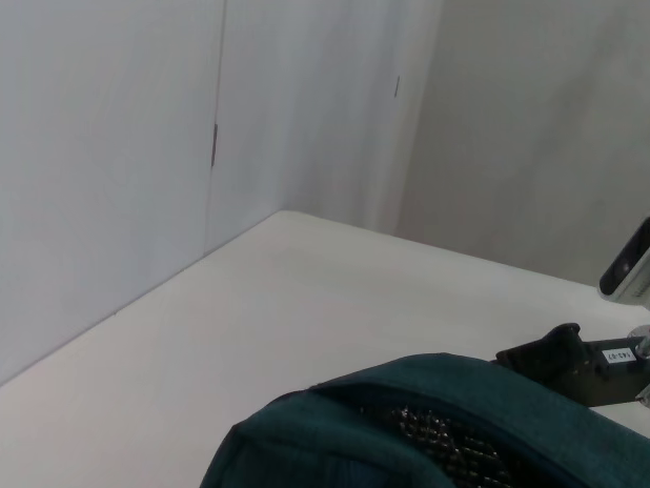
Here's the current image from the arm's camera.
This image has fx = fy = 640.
- Estimate how far from the lens the pale wall at (103, 148) is.
a) 0.88 metres
b) 0.48 metres
- b) 0.48 metres
- Give me the range from the camera to the spot at pixel (429, 129).
a) 1.59 metres
b) 0.86 metres
- a) 1.59 metres
- Q: distance between the pale wall at (103, 148) and the spot at pixel (429, 129)?
a) 0.60 metres
b) 1.21 metres
c) 0.30 metres
d) 2.42 metres
- b) 1.21 metres
- Distance of the spot at pixel (498, 109) relative to the spot at pixel (498, 215)?
a) 0.09 metres
b) 0.44 metres
c) 0.26 metres
d) 0.15 metres
- c) 0.26 metres
- Let me know the depth of the spot at pixel (498, 109).
a) 2.83 metres
b) 5.26 metres
c) 9.76 metres
d) 1.52 metres
- d) 1.52 metres
